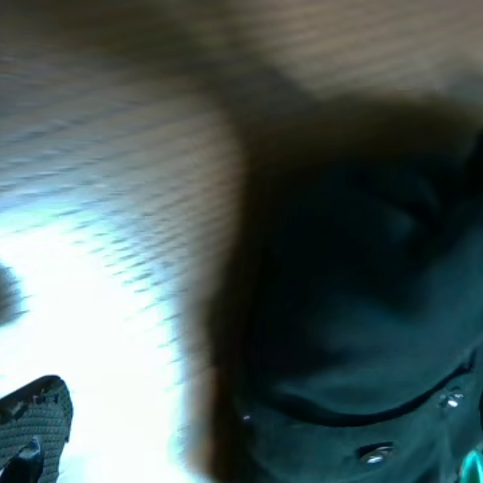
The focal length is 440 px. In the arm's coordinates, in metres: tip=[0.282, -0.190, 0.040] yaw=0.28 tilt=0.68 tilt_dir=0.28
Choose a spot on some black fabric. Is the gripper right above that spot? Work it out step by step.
Black fabric: at (415, 240)
Where the gripper would land: (163, 293)
Gap right in the image ≈ 0.058 m
Gap up in the image ≈ 0.018 m
Image right, in the arm's axes = (cos(yaw), sin(yaw)) = (cos(0.28), sin(0.28)) = (0.961, 0.276)
Image up, in the arm's axes = (-sin(yaw), cos(yaw)) = (-0.276, 0.961)
Move = gap right × image right + gap up × image up = 0.058 × (0.961, 0.276) + 0.018 × (-0.276, 0.961) = (0.051, 0.033) m
Goal = tip + move = (0.282, -0.190) + (0.051, 0.033) = (0.333, -0.157) m
Distance to move = √(0.051² + 0.033²) = 0.061 m
Lined up (within 0.02 m)? 0.061 ≥ 0.02, so no
